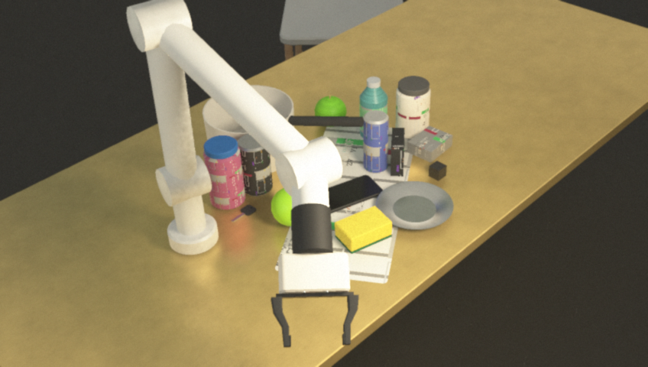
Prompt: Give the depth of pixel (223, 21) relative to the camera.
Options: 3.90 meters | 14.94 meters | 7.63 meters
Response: 3.90 meters

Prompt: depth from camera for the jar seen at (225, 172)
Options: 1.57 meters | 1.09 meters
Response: 1.57 meters

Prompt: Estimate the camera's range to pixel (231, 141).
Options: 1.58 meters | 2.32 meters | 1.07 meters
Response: 1.58 meters

